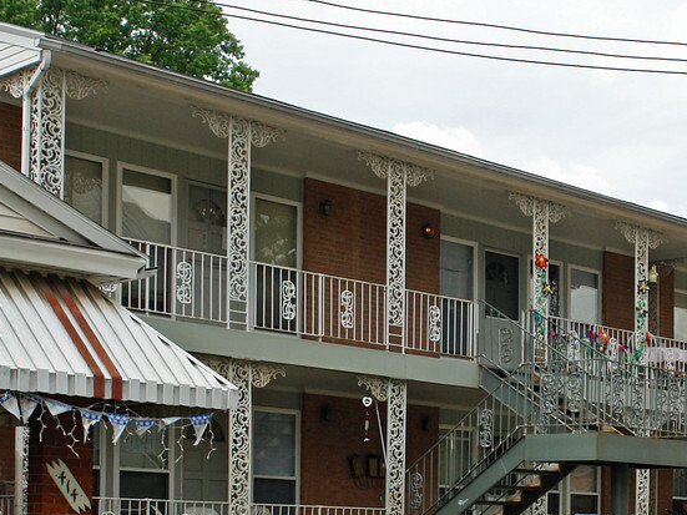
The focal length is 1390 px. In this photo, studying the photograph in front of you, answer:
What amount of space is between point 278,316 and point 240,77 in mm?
22334

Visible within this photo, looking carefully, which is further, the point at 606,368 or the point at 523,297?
the point at 523,297

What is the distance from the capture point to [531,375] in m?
19.5

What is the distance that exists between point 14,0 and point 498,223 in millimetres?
18922

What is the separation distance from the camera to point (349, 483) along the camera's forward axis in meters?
20.4

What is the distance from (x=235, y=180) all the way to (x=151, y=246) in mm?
1279

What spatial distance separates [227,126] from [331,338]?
3817 millimetres

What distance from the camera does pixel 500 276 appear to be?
23291 mm

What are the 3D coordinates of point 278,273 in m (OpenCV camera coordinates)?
(-0.91, 0.23, 19.60)

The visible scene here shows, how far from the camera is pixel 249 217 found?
61.7 feet

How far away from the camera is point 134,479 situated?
17.9 meters

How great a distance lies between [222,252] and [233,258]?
234 cm

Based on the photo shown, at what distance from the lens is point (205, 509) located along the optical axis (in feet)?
57.2

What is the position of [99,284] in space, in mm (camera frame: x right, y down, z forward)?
(-2181, 249, 12512)

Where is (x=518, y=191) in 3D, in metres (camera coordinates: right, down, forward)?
(2.57, -0.97, 20.41)

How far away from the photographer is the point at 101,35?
37.1 metres

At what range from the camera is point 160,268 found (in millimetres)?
17357

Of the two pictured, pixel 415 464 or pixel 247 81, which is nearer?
pixel 415 464

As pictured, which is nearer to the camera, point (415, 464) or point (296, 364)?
point (296, 364)

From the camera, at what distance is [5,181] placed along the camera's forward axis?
11.8 m

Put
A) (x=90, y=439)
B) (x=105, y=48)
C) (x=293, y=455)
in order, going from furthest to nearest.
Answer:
(x=105, y=48)
(x=293, y=455)
(x=90, y=439)

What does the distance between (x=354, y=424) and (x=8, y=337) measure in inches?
405

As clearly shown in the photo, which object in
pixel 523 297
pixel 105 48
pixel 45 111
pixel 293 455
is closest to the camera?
pixel 45 111
